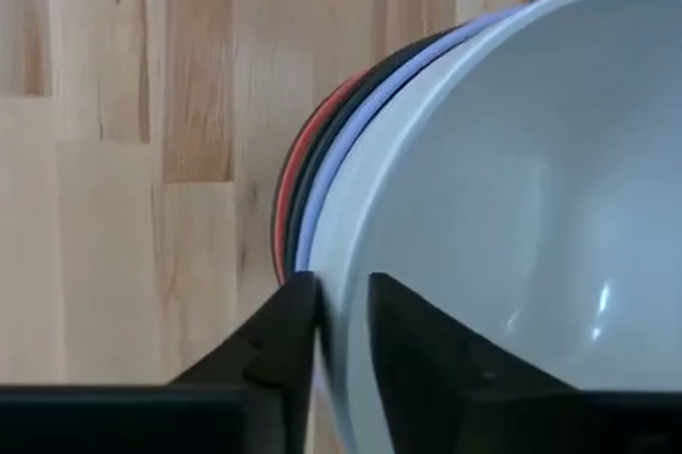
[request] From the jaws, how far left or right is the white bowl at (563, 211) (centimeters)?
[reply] 8.2 cm to the right
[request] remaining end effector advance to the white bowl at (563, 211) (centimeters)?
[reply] 6.1 cm
